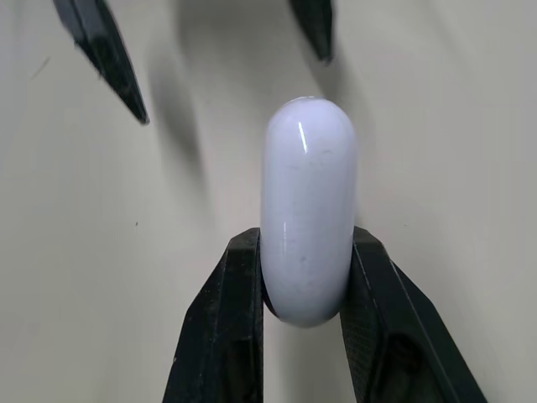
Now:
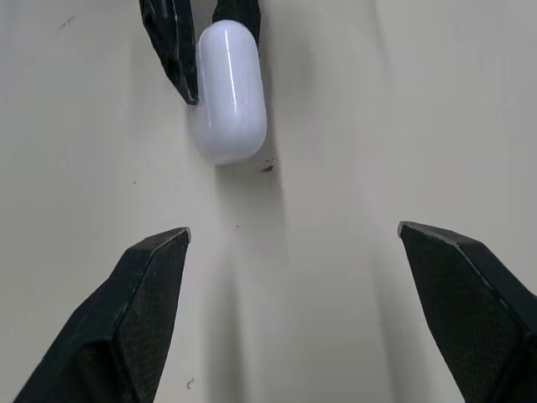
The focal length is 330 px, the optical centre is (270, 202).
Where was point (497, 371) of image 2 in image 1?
on the gripper
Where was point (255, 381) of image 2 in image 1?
out of view
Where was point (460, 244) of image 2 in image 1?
on the gripper
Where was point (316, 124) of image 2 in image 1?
hidden
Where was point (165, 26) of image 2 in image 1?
moved
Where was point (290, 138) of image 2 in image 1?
hidden
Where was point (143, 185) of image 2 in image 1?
[148, 227]
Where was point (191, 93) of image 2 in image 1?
moved
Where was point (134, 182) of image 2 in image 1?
[139, 226]
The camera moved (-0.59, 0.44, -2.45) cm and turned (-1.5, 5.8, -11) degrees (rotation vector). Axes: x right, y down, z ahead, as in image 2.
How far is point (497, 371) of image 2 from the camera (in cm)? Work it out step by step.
Same point in image 1: it moves with the camera, so can't triangulate
Estimated depth ≈ 6.2 cm
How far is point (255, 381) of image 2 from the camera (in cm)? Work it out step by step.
Same point in image 1: out of view, so can't triangulate
Estimated depth ≈ 14.6 cm
